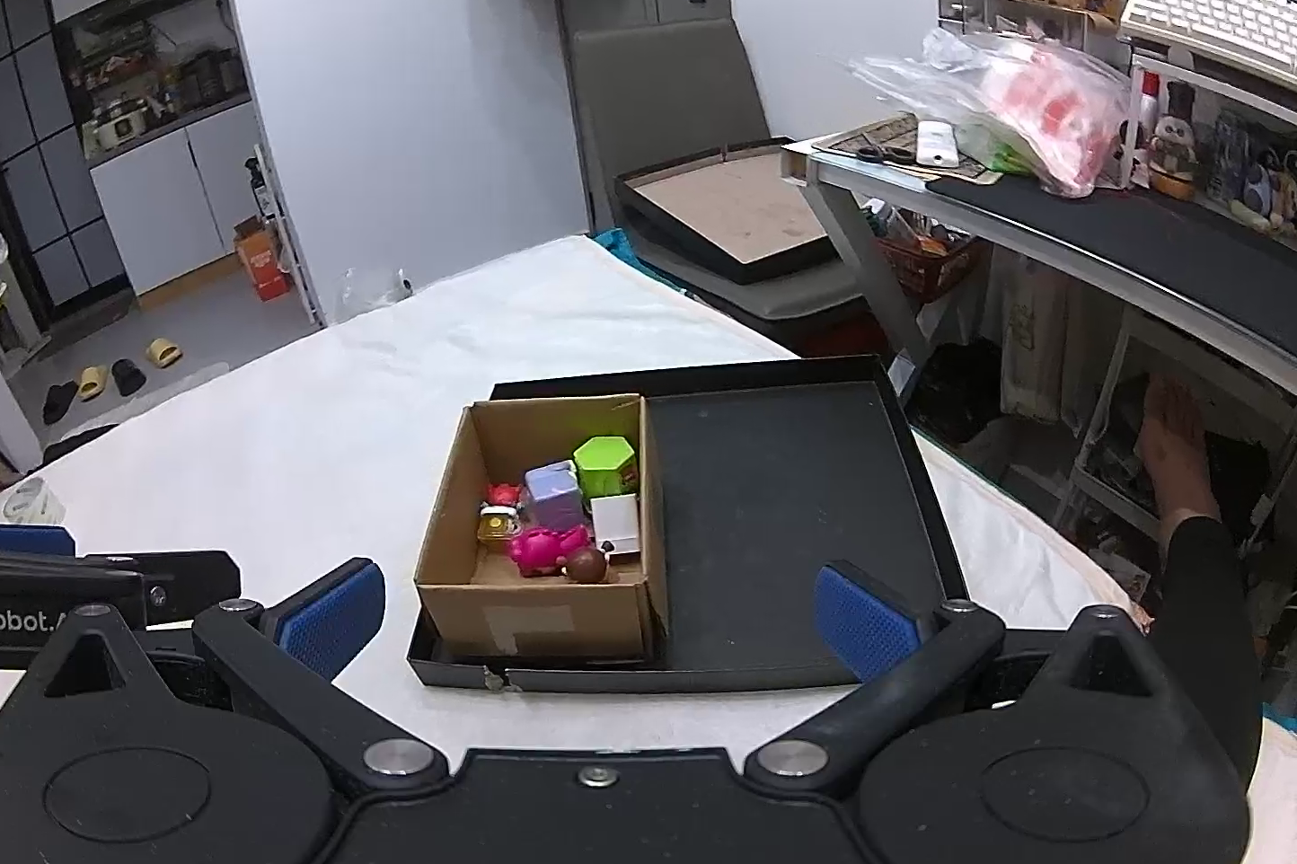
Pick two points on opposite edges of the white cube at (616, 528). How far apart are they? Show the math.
Physical size ≈ 4.8 cm
Edge pixels: (612, 495), (620, 554)
Size in the image = √((620 - 612)² + (554 - 495)²) = 60 px
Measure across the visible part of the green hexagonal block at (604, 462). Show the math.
Physical size ≈ 5.4 cm
Edge pixels: (601, 436), (609, 497)
Size in the image = √((609 - 601)² + (497 - 436)²) = 62 px
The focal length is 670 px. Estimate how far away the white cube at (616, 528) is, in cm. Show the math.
Depth = focal length · physical size / size in the image = 670 · 4.8 / 60 = 53.6 cm
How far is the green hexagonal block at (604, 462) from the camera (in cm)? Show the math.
Depth = focal length · physical size / size in the image = 670 · 5.4 / 62 = 58.4 cm
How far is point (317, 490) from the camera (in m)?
0.677
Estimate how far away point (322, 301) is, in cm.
185.1
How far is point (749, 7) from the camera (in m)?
1.182
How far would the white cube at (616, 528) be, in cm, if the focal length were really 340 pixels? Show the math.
Depth = focal length · physical size / size in the image = 340 · 4.8 / 60 = 27.2 cm
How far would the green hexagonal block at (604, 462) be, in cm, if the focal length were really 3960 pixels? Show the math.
Depth = focal length · physical size / size in the image = 3960 · 5.4 / 62 = 344.9 cm
